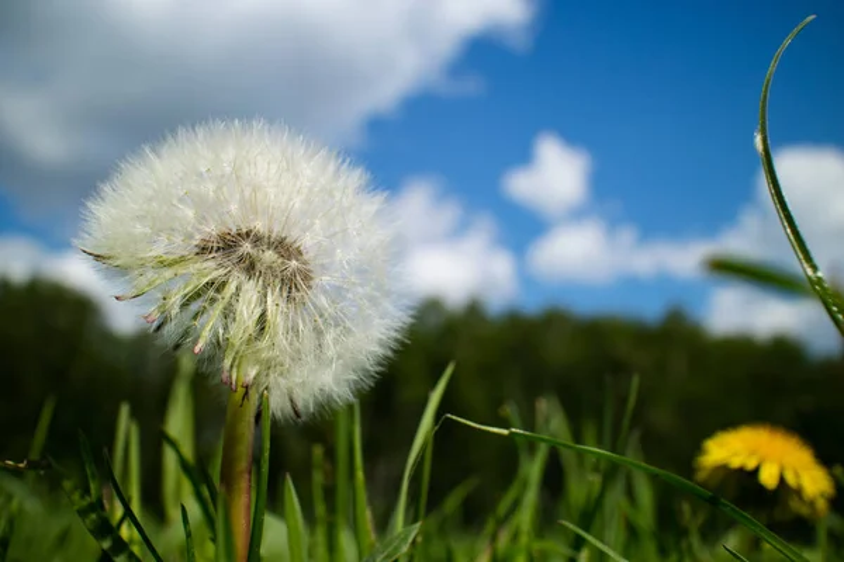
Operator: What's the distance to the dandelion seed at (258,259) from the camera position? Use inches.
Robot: About 6.7 inches
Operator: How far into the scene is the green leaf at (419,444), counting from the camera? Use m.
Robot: About 0.179 metres
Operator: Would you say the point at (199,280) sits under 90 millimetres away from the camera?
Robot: Nope
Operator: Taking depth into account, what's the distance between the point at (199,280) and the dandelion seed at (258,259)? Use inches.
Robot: About 0.4 inches
